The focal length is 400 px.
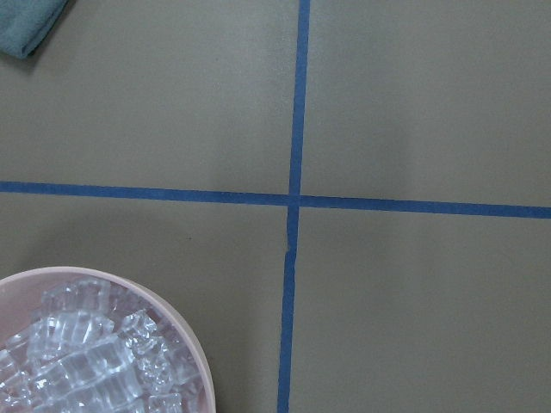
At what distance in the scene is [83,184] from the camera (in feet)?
1.177

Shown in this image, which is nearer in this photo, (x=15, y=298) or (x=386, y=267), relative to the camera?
(x=15, y=298)

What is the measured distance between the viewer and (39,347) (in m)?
0.285

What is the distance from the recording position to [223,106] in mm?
361

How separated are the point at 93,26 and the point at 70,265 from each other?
8.74 inches

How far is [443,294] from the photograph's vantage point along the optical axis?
13.43 inches

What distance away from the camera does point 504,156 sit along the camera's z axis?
1.146ft

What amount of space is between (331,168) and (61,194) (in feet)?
0.800

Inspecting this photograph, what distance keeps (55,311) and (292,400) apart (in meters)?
0.201

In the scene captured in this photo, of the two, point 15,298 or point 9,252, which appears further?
point 9,252

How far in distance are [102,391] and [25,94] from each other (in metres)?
0.273

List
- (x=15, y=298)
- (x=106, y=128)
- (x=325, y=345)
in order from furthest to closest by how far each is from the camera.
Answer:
(x=106, y=128)
(x=325, y=345)
(x=15, y=298)

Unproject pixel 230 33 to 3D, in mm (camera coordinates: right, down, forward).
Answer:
(-43, -159, 366)

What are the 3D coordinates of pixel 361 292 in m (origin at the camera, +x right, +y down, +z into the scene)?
(0.073, 0.076, 0.343)

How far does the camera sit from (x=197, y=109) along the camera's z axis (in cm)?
36.1

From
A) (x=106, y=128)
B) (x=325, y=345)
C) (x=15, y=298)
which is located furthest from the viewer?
(x=106, y=128)

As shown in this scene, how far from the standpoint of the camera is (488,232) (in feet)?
1.130

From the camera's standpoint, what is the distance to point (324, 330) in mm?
341

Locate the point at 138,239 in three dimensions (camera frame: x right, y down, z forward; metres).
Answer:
(-0.123, 0.031, 0.353)

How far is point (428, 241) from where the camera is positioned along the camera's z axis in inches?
13.59

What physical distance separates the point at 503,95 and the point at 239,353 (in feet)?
1.065

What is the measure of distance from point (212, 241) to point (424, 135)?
0.210 m
